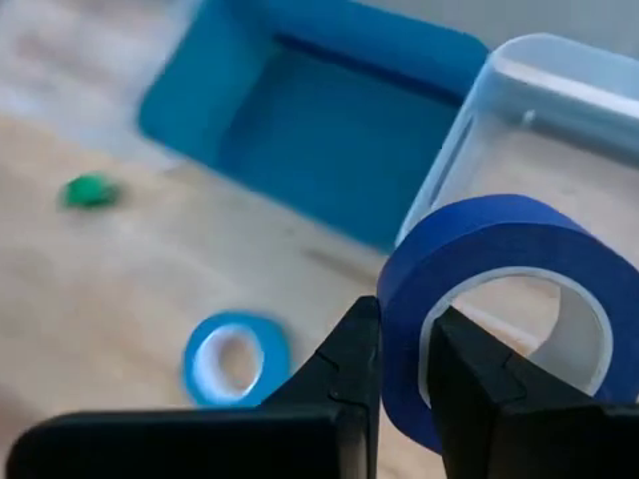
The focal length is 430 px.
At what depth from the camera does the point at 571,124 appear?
242 mm

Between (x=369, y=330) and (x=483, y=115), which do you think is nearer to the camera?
(x=369, y=330)

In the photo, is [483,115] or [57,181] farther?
[57,181]

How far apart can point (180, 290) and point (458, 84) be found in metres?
0.23

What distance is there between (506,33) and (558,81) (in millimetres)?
78

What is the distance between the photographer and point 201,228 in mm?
315

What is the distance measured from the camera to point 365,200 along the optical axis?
284 mm

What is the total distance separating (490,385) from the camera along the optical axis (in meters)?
0.06

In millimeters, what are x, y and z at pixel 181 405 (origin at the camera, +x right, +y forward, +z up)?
(-87, 285, -106)

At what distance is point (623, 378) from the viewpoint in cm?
9.2

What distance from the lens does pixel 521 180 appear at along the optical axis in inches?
10.11

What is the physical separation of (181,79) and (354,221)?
0.469ft

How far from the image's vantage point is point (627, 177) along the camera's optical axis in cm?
23.8

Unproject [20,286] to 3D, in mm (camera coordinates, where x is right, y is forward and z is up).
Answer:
(-223, 348, -36)

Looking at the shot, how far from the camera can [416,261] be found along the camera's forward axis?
8.9cm

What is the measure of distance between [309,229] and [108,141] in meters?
0.19

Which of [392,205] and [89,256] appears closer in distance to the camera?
[392,205]
